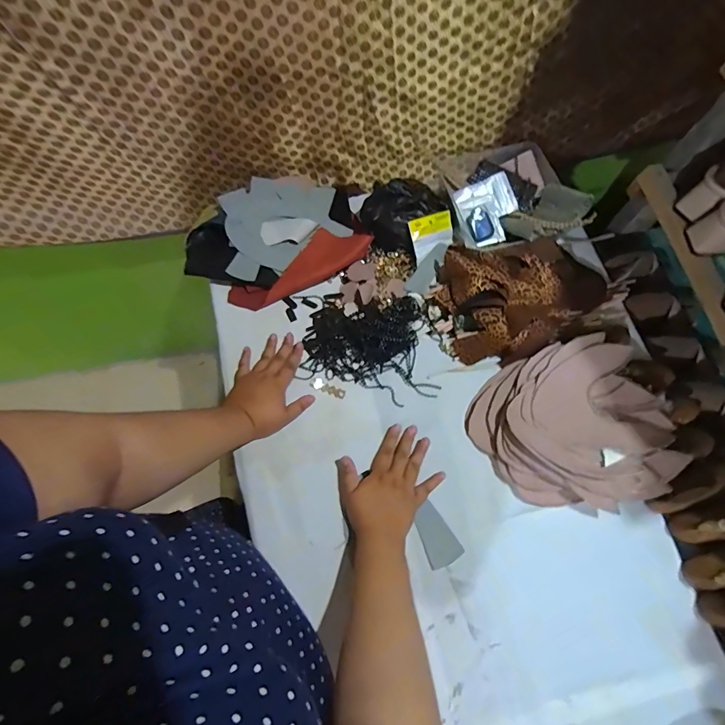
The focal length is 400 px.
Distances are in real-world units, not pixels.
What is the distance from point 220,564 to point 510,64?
2.758 ft

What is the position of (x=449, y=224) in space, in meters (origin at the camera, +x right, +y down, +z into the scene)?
(0.149, -0.236, 0.676)

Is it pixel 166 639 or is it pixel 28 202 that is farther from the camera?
pixel 28 202

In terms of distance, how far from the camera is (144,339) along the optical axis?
1388 millimetres

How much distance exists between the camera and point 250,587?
412mm

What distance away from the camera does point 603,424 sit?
556 mm

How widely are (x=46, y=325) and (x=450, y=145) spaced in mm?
1277

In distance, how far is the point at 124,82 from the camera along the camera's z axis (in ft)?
1.90

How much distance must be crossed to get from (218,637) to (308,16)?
71.7cm

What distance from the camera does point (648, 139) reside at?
865 mm

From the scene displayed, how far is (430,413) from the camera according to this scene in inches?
24.86

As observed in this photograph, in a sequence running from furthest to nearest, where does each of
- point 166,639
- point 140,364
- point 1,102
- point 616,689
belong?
point 140,364
point 1,102
point 616,689
point 166,639

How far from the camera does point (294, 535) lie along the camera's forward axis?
563 millimetres

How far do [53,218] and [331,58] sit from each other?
23.94 inches

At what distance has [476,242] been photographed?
698 mm

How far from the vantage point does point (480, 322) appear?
0.61 m

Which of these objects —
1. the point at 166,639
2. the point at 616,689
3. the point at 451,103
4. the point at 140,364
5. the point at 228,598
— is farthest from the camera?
the point at 140,364

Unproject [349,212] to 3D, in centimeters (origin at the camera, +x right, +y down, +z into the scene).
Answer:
(-2.5, -28.3, 74.5)

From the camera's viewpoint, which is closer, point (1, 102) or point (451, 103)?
point (1, 102)

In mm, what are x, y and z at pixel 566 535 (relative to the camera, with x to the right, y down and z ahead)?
(295, 250, 572)

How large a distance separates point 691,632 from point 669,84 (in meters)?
0.89

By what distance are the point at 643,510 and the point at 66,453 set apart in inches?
27.91

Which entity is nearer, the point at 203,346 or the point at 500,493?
the point at 500,493
